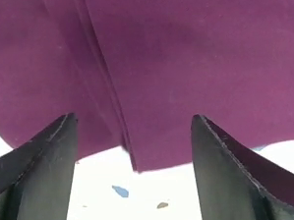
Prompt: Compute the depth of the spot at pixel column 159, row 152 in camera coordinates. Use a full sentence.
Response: The camera is separated from the spot at pixel column 159, row 152 by 24 centimetres.

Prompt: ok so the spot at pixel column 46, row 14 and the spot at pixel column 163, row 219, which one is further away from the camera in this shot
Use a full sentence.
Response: Of the spot at pixel column 46, row 14 and the spot at pixel column 163, row 219, the one with the larger depth is the spot at pixel column 163, row 219.

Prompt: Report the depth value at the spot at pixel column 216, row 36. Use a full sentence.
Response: Seen from the camera, the spot at pixel column 216, row 36 lies at a depth of 19 centimetres.

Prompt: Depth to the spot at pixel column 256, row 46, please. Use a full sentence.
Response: The spot at pixel column 256, row 46 has a depth from the camera of 19 centimetres.

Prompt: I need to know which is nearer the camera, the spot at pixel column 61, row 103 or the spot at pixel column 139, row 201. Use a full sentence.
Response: Between the spot at pixel column 61, row 103 and the spot at pixel column 139, row 201, the one that comes first in depth is the spot at pixel column 61, row 103.

